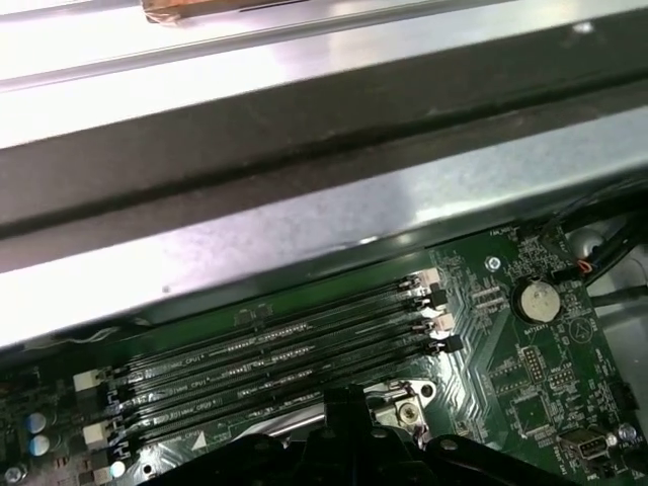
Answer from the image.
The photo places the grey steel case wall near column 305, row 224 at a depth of 0.040 metres.
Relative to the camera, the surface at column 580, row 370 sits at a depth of 0.194 metres.
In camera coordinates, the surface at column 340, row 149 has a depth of 0.042 metres.
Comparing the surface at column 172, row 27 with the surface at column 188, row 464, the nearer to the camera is the surface at column 188, row 464.
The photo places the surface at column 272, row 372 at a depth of 0.179 metres.
